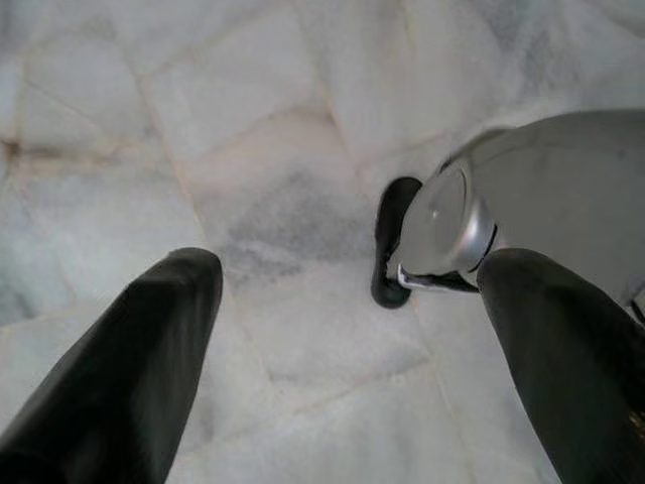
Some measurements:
So which is further, the spot at (460,190) or the spot at (152,175)?
=> the spot at (152,175)
Work out how far the spot at (305,341) is from the spot at (253,438).
=> 17.2 centimetres
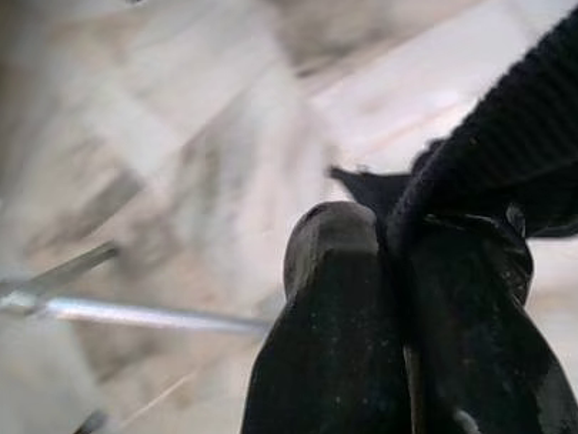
So which is further, the spot at (169,407) or the spot at (433,179)?
=> the spot at (169,407)
Work out how far the spot at (221,136) is from the spot at (433,179).
=> 88.5 centimetres
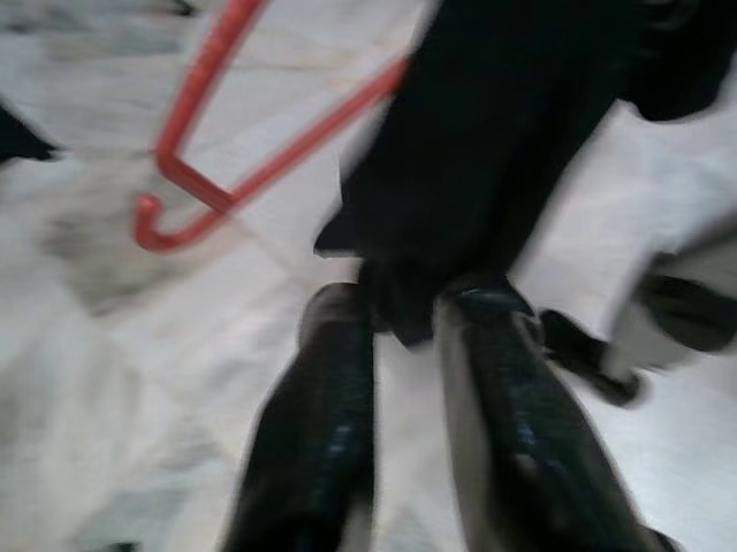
So which is further, the spot at (180,390) or the spot at (65,202)?
=> the spot at (65,202)
Work out how far the spot at (121,286) is from the spot at (137,444).
=> 27.4 centimetres
